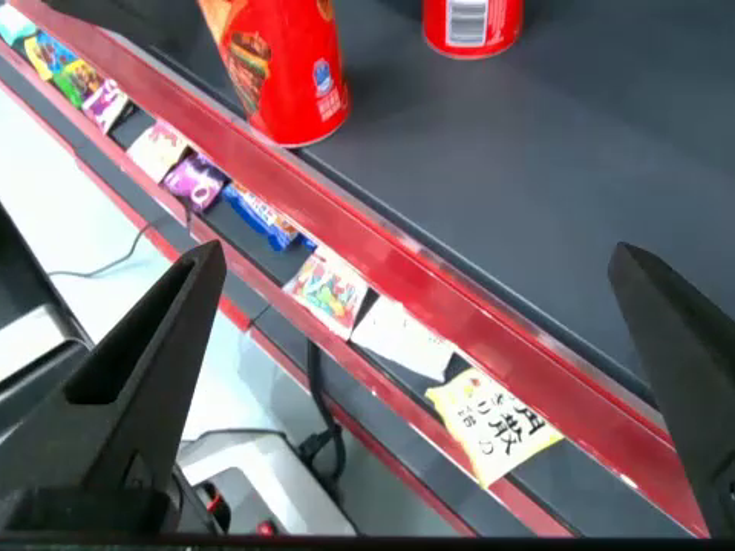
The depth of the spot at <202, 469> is 113 centimetres.
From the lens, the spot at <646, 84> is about 30 centimetres away.
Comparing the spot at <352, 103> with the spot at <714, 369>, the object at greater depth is the spot at <352, 103>.
